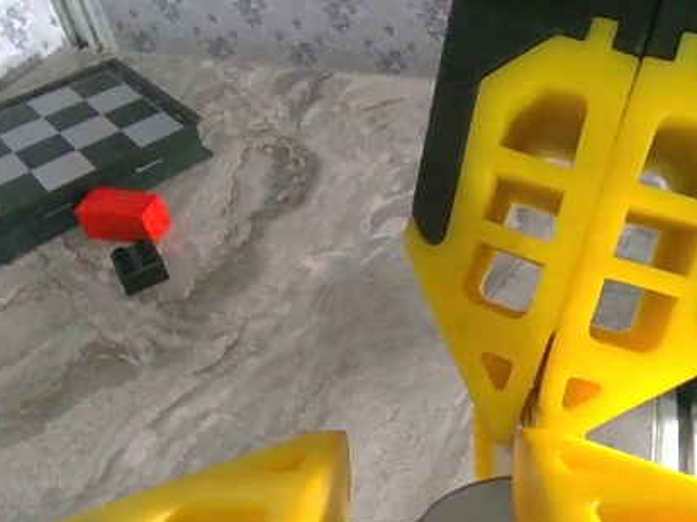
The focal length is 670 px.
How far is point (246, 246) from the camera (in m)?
0.515
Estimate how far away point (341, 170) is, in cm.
58.5
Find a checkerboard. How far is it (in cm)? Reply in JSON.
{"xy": [27, 156], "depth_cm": 55.7}
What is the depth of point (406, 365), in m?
0.422
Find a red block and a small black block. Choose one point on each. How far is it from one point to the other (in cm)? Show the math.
Red block: pixel (117, 216), depth ≈ 50.9 cm
Small black block: pixel (139, 268), depth ≈ 47.8 cm
Difference across the image ≈ 4.9 cm
Depth difference = 50.9 - 47.8 = 3.1 cm
Straight-line distance = √(difference across the image² + depth difference²) = √(4.9² + 3.1²) = 5.8 cm
